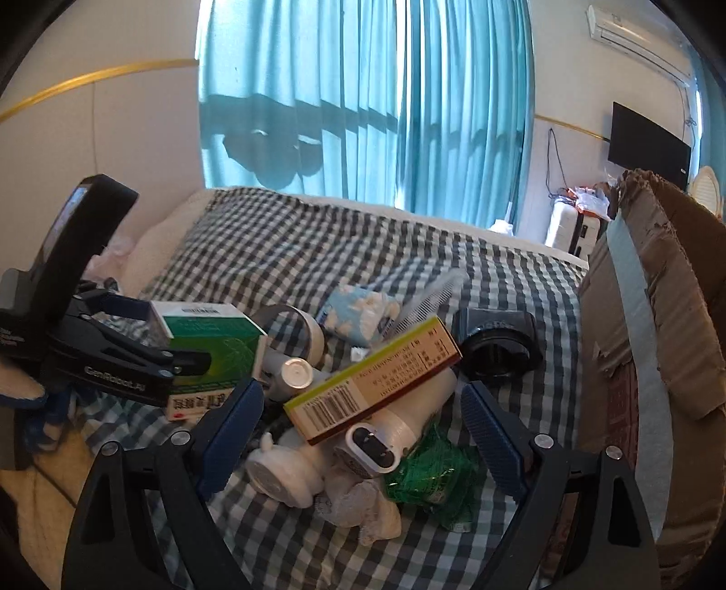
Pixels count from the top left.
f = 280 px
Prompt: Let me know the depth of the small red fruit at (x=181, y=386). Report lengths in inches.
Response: Not visible.

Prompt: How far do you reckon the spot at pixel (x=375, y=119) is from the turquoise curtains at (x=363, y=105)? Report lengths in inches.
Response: 7.6 in.

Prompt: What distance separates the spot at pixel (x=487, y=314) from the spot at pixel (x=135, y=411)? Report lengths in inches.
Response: 12.3 in.

